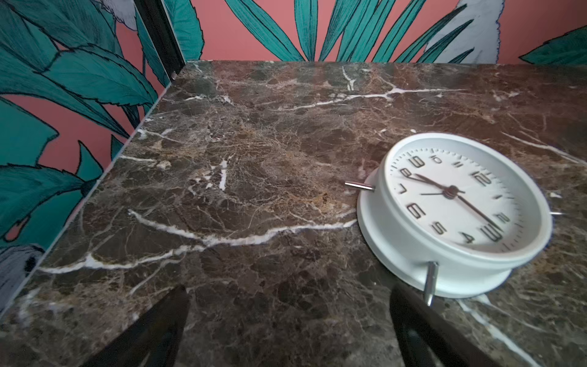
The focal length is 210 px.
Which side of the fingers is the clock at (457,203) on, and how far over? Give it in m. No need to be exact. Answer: right: 0.12 m
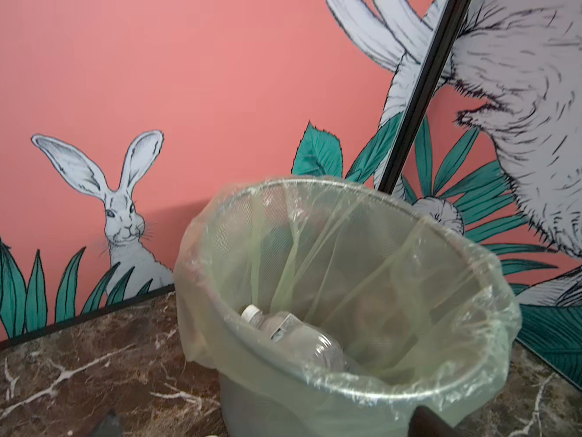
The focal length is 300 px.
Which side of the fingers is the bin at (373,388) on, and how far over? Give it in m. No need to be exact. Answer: right: 0.07 m
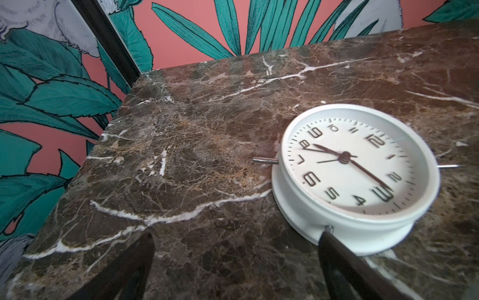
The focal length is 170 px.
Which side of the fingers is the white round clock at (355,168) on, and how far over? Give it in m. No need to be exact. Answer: right: 0.09 m
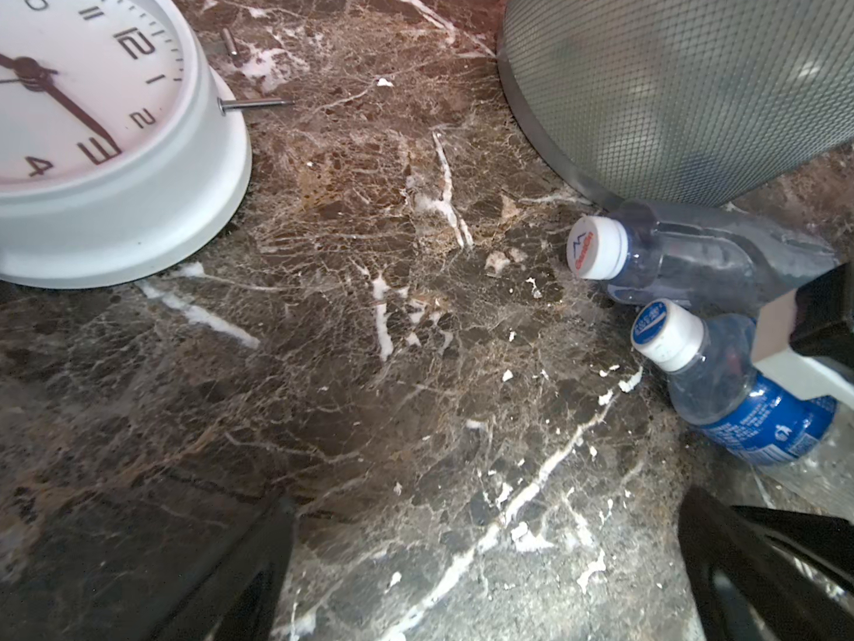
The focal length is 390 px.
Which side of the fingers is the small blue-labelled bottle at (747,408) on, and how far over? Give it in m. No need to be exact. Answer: right: 0.13 m
